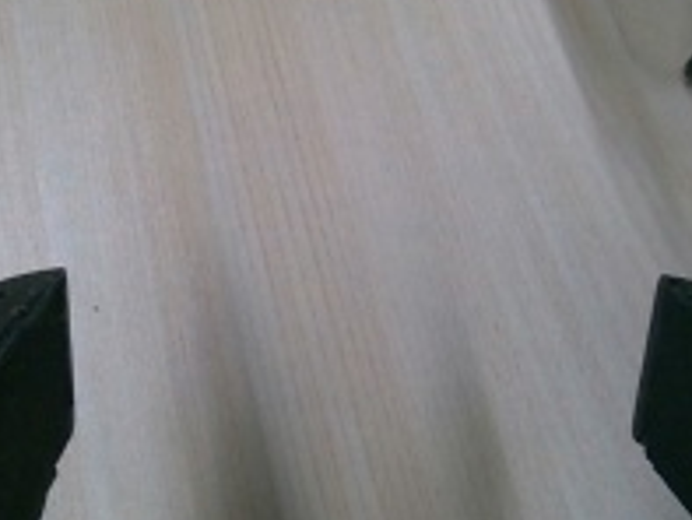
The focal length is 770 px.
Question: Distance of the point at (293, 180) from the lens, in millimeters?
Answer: 150

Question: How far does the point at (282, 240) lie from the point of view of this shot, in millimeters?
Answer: 147

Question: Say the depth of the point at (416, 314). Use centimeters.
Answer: 14.4

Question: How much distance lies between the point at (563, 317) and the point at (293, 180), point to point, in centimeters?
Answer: 5.7

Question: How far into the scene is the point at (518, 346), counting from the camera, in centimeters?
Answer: 14.3

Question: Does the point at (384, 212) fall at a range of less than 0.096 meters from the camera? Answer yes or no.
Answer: no

